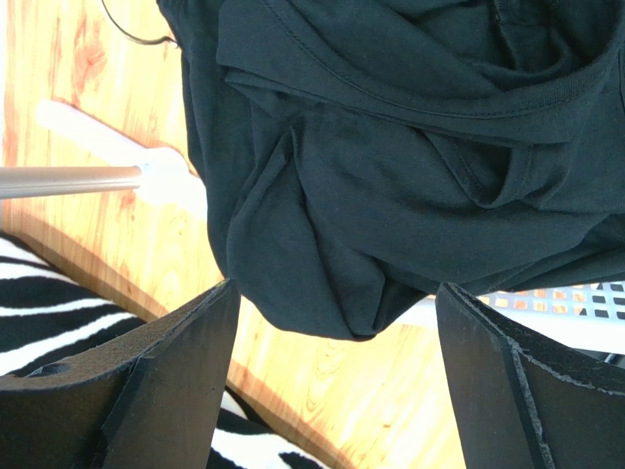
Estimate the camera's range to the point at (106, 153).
Maybe 0.479 m.
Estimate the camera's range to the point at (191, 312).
Maybe 0.111 m.
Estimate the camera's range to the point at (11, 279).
Maybe 0.491 m.
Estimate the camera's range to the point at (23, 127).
Maybe 0.576 m.
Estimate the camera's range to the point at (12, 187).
Maybe 0.323 m.
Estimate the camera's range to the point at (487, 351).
Maybe 0.094 m.
